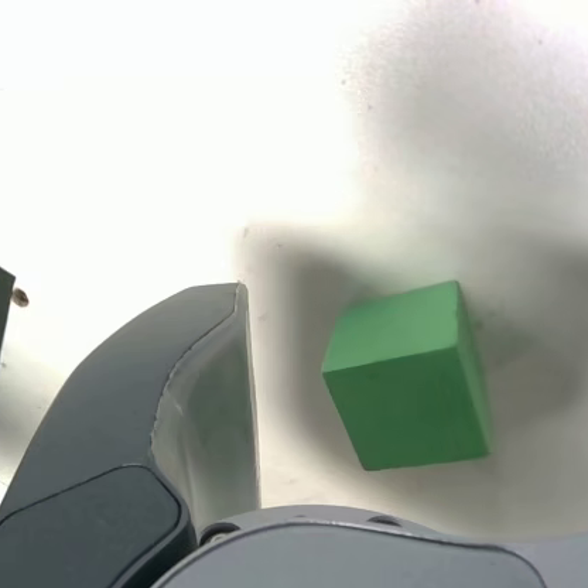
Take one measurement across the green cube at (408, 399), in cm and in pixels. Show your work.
True span ≈ 5.5 cm
Endpoints: (384, 297), (424, 465)
Span in the image = √((424 − 384)² + (465 − 297)²) = 173 px
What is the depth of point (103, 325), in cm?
23.4
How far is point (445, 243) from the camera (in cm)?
17.2
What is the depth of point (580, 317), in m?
0.171
